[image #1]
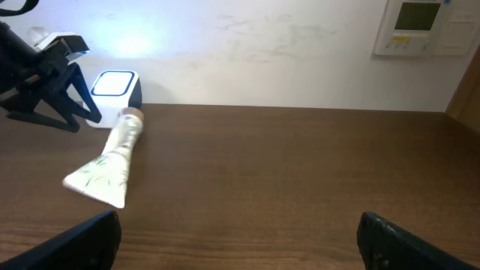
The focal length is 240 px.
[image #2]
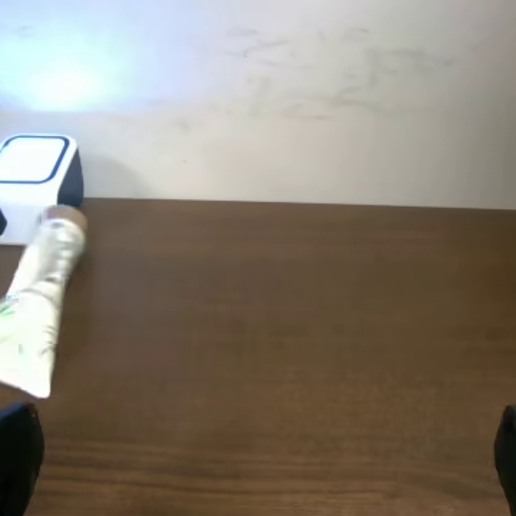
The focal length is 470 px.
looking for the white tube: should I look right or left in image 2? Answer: left
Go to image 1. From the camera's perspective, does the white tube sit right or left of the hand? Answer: left
